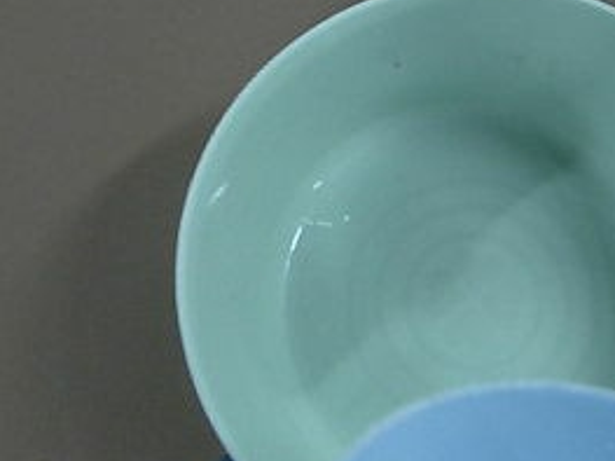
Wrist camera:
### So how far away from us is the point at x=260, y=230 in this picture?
9.4 in

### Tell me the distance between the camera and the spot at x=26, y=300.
10.1 in

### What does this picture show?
A shiny, pale green round dish, seen from above on a dark grey surface, with part of a smooth blue object at the bottom edge.

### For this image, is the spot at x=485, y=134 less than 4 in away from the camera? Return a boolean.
False

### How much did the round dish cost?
Can't tell from the photo.

